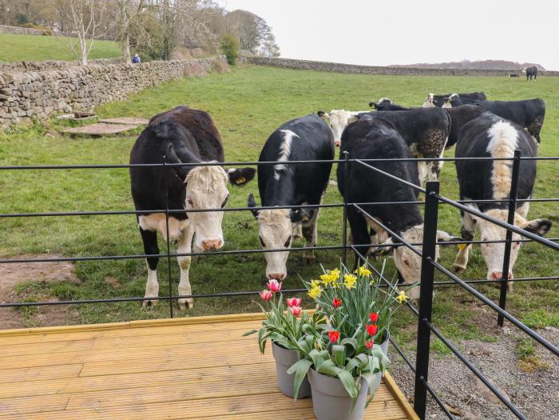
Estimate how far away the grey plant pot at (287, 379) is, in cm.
250.4
